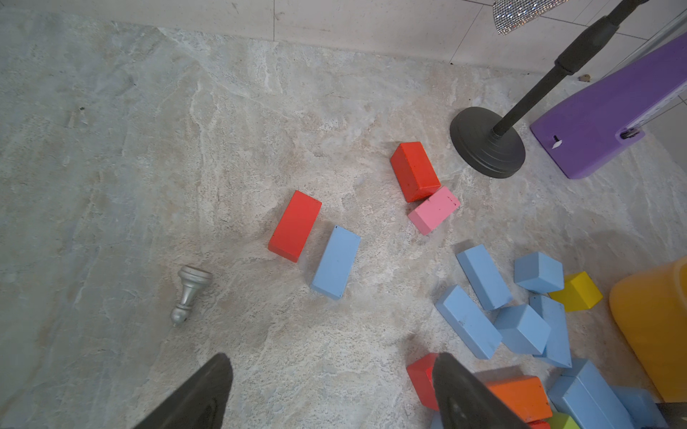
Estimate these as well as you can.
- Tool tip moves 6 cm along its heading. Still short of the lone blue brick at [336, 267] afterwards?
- yes
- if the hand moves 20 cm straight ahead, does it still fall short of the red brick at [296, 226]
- no
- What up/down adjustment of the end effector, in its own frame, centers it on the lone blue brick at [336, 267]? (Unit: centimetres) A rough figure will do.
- down: 4 cm
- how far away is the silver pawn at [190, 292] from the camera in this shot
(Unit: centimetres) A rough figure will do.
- 18 cm
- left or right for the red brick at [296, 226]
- left
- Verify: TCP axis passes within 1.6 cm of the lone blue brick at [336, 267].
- no
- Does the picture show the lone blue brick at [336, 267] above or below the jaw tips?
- above
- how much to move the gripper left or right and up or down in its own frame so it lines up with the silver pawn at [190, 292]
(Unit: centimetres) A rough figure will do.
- left: 11 cm, down: 4 cm
